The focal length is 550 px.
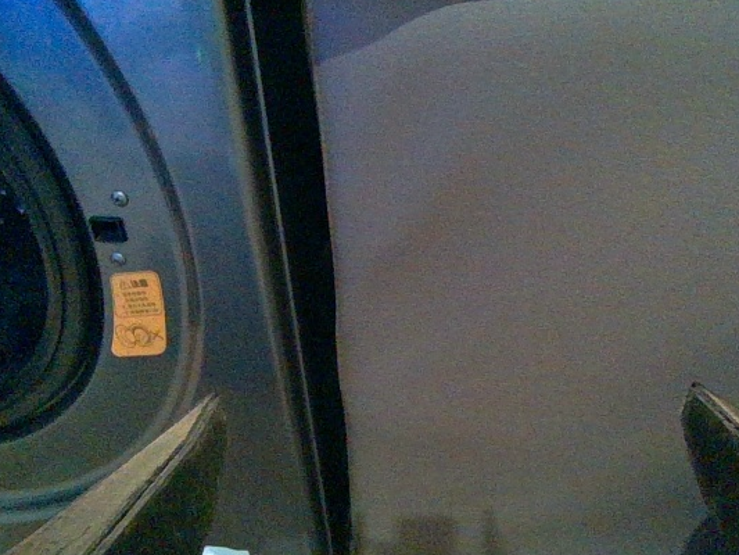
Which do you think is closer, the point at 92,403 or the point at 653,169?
the point at 653,169

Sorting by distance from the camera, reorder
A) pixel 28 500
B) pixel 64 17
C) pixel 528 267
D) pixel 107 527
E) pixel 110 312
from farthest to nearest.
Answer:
pixel 28 500, pixel 110 312, pixel 528 267, pixel 64 17, pixel 107 527

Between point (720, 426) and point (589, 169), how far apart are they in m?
0.20

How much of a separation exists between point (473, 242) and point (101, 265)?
20.9 cm

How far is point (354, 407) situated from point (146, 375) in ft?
0.44

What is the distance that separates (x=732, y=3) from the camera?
223 mm

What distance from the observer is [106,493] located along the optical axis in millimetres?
75

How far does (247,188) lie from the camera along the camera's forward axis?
28.1 cm

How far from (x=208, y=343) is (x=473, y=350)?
0.16 meters

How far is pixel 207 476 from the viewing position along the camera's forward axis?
0.09 m

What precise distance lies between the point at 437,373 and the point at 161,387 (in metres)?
0.18

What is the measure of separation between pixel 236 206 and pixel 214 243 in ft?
0.09

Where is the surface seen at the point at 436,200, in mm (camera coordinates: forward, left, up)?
(282, -34, 39)

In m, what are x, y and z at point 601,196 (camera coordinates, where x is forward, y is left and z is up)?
(0.266, -0.114, 0.040)

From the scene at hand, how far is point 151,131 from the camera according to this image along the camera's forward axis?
0.889 ft

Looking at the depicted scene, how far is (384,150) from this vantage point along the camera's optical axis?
27.6cm

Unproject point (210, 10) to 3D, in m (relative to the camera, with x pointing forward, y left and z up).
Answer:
(0.238, 0.068, 0.114)

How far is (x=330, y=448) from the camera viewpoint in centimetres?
38.9

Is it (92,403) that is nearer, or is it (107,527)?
(107,527)

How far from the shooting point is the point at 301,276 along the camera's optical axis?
33.0cm

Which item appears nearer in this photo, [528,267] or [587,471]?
[528,267]

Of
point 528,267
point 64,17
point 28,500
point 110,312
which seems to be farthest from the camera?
point 28,500

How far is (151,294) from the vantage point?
0.32m
